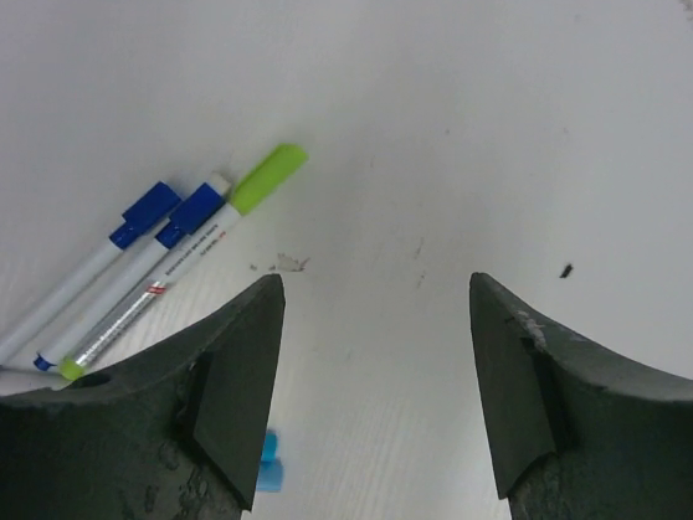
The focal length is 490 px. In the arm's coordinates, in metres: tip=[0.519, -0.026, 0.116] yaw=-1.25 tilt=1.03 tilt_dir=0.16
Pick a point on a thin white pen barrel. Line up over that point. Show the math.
Thin white pen barrel: at (54, 303)
Going straight down, the gripper lands at: (328, 283)
Offset right in the image: about -0.119 m
Offset up in the image: about -0.008 m
Image right, in the arm's axes = (cos(yaw), sin(yaw)) = (cos(-1.25), sin(-1.25)) = (0.315, -0.949)
Image up, in the arm's axes = (-sin(yaw), cos(yaw)) = (0.949, 0.315)
Move = offset right * image right + offset up * image up = -0.119 * (0.315, -0.949) + (-0.008) * (0.949, 0.315) = (-0.045, 0.110) m
New position = tip + move = (0.519, -0.026) + (-0.045, 0.110) = (0.474, 0.084) m
Distance to move = sqrt((-0.045)^2 + 0.110^2) = 0.119 m
Lined up to begin with (within 0.02 m)? 0.119 >= 0.02, so no
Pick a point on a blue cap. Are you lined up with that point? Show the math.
Blue cap: at (160, 197)
Going straight down, the gripper lands at: (328, 283)
Offset right in the image: about -0.076 m
Offset up in the image: about 0.038 m
Image right, in the arm's axes = (cos(yaw), sin(yaw)) = (cos(-1.25), sin(-1.25)) = (0.315, -0.949)
Image up, in the arm's axes = (-sin(yaw), cos(yaw)) = (0.949, 0.315)
Move = offset right * image right + offset up * image up = -0.076 * (0.315, -0.949) + 0.038 * (0.949, 0.315) = (0.012, 0.084) m
New position = tip + move = (0.519, -0.026) + (0.012, 0.084) = (0.531, 0.058) m
Distance to move = sqrt(0.012^2 + 0.084^2) = 0.085 m
Lined up (within 0.02 m)? 0.085 >= 0.02, so no
